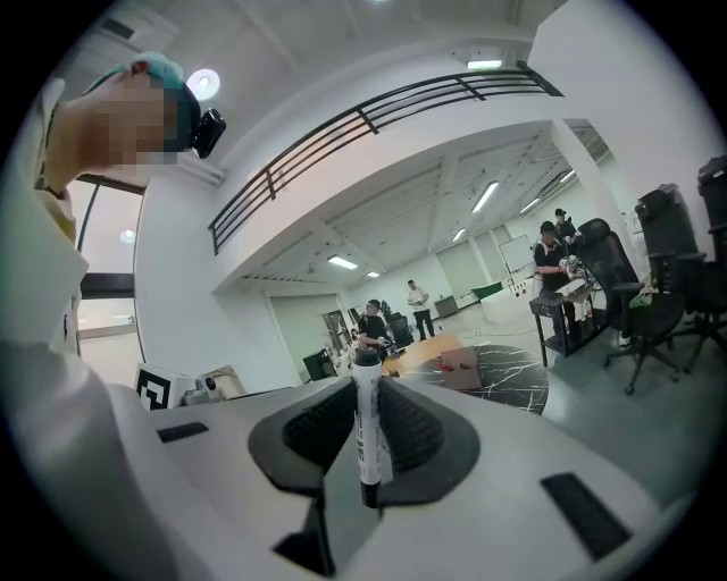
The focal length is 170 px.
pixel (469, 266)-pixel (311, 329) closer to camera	pixel (311, 329)
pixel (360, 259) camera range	467 cm
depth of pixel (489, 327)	362 cm
